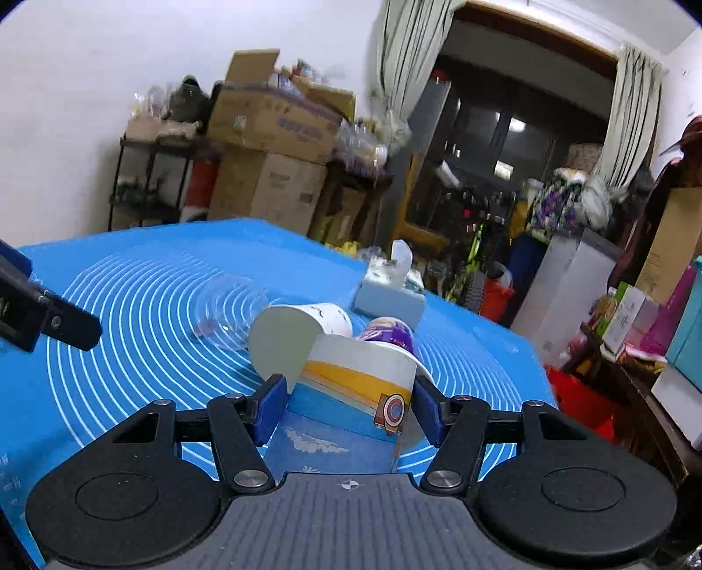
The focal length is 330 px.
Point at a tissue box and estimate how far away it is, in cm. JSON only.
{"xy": [376, 299], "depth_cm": 42.4}
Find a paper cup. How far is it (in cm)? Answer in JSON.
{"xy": [284, 333], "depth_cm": 22.8}
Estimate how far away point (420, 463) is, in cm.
21.7
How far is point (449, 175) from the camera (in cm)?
143.3
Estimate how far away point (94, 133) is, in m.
0.839
